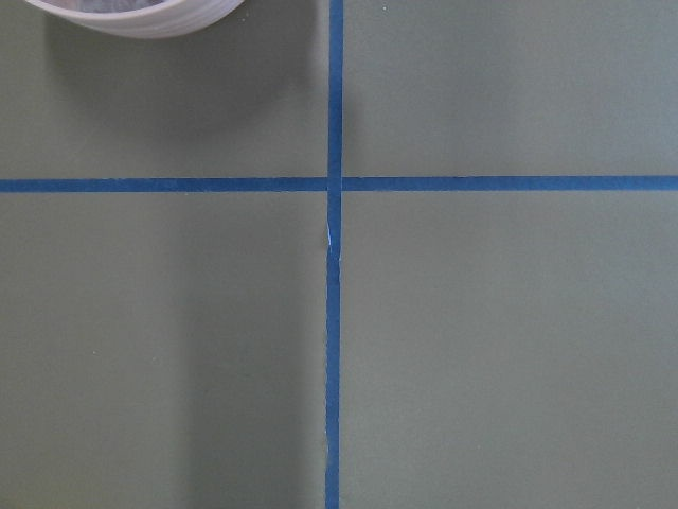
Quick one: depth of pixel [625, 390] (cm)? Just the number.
34.2
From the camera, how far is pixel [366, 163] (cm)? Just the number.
35.1
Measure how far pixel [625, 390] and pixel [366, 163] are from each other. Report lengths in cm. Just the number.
24.2
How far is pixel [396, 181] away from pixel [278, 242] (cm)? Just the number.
9.6
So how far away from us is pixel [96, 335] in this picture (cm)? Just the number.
36.4
